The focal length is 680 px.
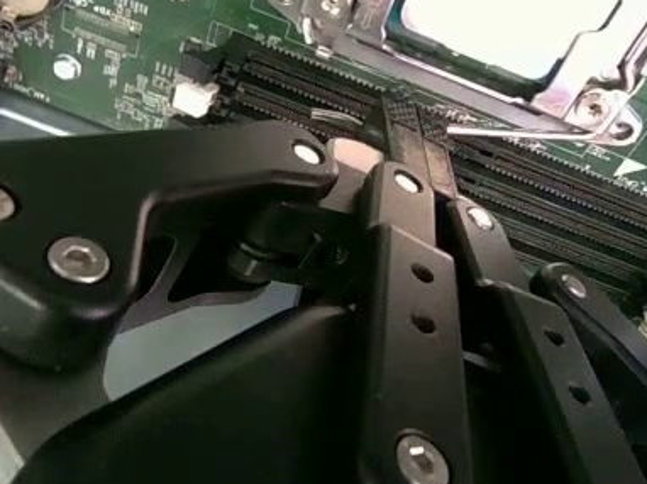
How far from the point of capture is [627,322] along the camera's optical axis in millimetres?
112

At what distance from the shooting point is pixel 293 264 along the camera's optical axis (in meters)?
0.112

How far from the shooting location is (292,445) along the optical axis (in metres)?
0.069

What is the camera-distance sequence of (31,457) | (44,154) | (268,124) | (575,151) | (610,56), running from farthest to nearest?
(575,151), (610,56), (268,124), (44,154), (31,457)

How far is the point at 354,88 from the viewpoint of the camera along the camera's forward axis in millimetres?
176

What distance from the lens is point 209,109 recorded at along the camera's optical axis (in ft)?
0.569

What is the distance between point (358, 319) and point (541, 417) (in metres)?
0.024

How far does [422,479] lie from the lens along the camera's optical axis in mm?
63

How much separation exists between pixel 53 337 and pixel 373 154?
78mm

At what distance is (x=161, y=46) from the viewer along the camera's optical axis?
0.590 feet

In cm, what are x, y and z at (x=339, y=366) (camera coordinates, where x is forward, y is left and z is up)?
(8.1, -0.2, -1.5)

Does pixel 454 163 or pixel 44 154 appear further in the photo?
pixel 454 163

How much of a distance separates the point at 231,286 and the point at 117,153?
0.098 ft

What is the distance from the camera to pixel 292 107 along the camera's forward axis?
18.0 cm

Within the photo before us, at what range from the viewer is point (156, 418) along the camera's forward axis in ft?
0.215

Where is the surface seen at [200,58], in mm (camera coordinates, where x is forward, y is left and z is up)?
(160, 30, 44)

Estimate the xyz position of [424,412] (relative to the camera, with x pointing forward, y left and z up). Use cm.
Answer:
(7.0, -1.0, -1.7)

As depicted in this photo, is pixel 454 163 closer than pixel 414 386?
No

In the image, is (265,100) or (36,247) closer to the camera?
(36,247)

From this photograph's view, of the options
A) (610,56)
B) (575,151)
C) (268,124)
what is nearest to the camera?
(268,124)

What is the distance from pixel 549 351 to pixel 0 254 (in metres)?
0.067

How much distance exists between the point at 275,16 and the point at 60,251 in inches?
4.45
